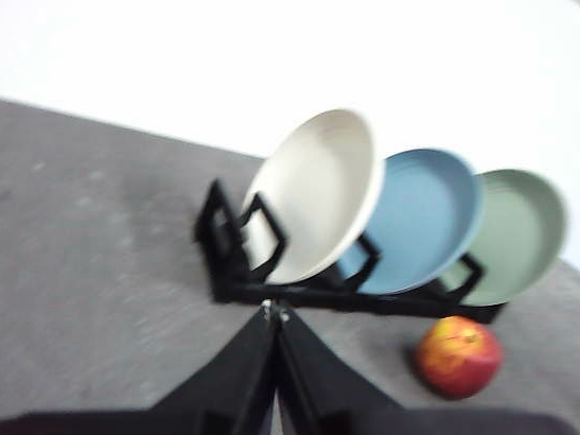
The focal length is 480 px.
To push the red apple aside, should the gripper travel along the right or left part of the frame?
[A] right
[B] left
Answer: [A] right
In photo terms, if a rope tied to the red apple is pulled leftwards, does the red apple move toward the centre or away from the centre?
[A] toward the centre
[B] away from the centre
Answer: [A] toward the centre
